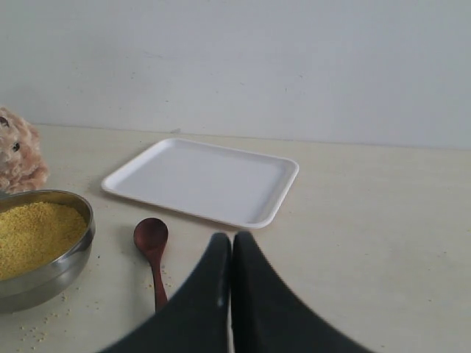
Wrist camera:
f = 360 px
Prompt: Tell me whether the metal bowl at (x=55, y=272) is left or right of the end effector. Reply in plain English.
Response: Easy: left.

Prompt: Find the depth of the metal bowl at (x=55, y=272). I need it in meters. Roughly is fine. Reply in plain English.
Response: Maybe 0.32 metres.

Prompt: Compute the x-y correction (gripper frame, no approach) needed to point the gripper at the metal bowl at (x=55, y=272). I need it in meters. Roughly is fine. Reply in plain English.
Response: Move 0.15 metres to the left and 0.13 metres down.

